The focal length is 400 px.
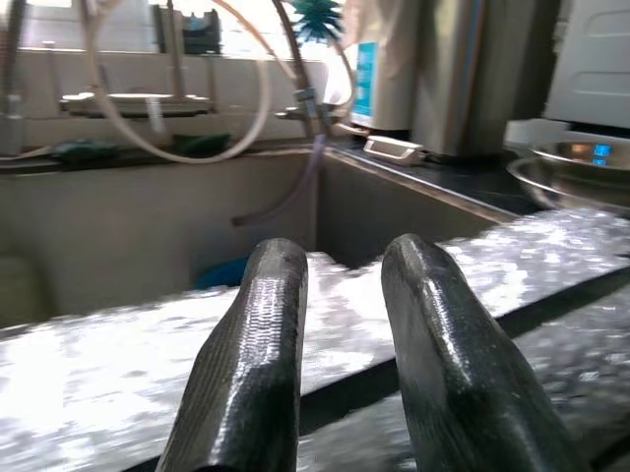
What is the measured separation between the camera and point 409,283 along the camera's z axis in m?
0.079

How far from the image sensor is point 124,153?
49.7cm

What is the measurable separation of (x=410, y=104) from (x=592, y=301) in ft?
1.386

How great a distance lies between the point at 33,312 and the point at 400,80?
540 mm

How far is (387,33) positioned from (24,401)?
1.743ft

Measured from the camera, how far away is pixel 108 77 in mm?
503

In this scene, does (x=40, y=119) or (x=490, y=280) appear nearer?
(x=490, y=280)

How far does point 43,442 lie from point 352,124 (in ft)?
1.956

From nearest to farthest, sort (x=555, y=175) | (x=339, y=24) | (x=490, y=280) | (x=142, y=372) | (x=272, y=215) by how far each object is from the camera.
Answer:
1. (x=142, y=372)
2. (x=490, y=280)
3. (x=555, y=175)
4. (x=339, y=24)
5. (x=272, y=215)

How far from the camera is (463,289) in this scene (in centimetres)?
7.3

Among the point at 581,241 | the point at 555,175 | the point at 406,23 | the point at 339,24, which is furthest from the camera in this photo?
the point at 406,23

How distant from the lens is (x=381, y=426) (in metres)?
0.120

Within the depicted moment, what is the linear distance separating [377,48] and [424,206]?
9.99 inches

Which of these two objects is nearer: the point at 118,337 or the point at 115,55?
the point at 118,337

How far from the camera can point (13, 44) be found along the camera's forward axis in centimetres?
32.0

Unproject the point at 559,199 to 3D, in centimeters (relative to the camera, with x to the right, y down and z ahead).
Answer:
(18.8, -2.8, 30.1)

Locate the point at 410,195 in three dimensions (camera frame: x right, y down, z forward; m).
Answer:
(0.102, -0.044, 0.430)

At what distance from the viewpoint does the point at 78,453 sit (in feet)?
0.316

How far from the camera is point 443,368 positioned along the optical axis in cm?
6.0

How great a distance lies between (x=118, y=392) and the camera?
0.112m

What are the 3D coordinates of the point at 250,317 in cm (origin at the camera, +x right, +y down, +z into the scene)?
(-1.1, 1.4, 6.5)

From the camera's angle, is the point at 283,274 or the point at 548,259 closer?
the point at 283,274

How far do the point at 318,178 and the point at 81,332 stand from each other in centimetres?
49.2
